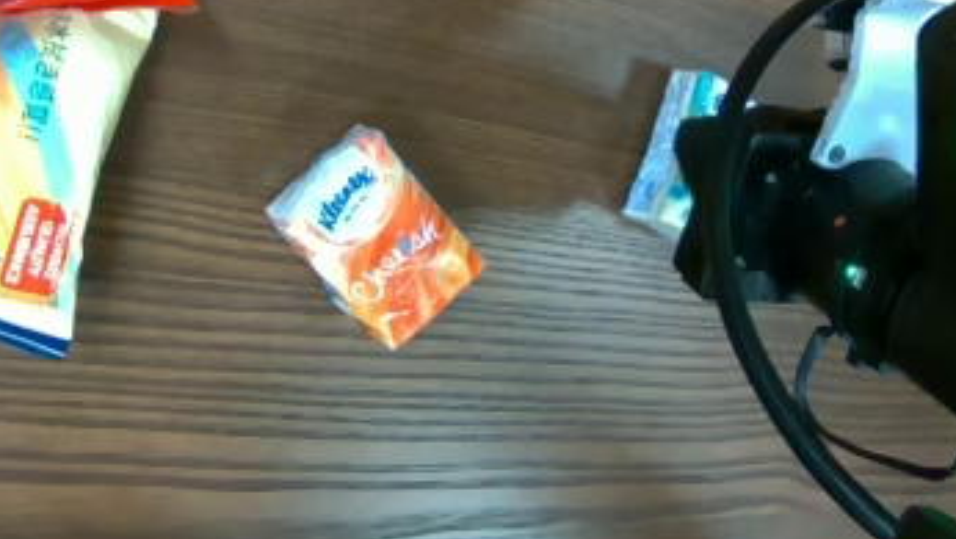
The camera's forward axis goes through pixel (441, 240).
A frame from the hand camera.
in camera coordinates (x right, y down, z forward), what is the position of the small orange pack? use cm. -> (-2.6, -0.8, 32.9)
